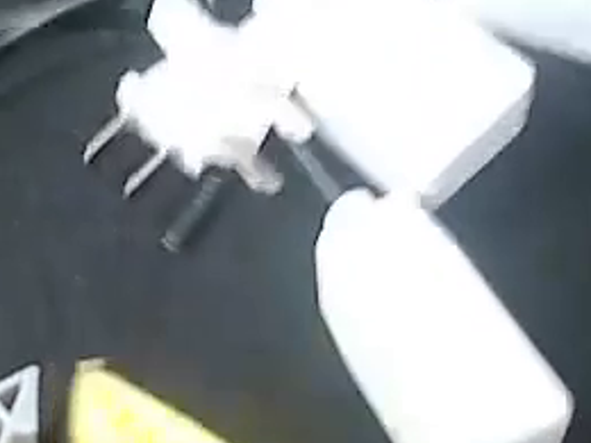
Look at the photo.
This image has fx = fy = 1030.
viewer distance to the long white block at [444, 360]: 6.6 in.
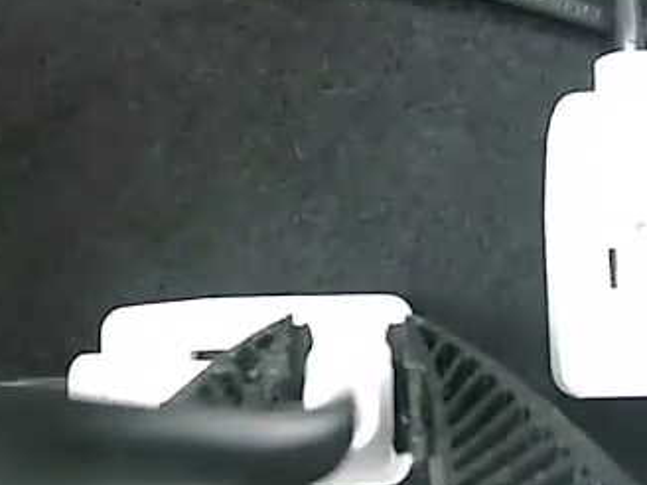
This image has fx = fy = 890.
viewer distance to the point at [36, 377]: 6.4 in.
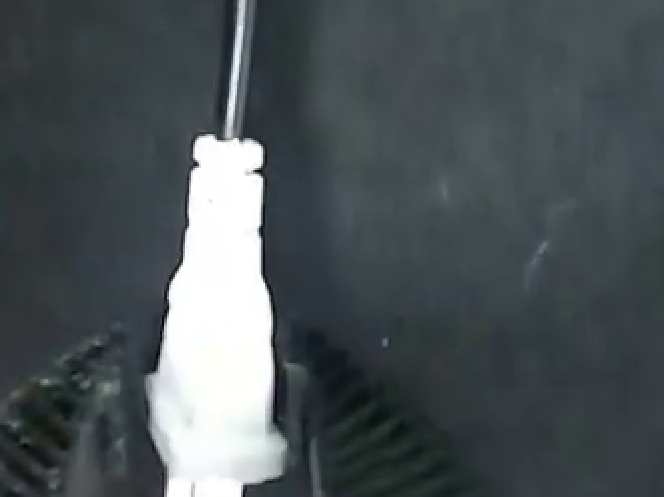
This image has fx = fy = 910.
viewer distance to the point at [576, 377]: 5.3 in.
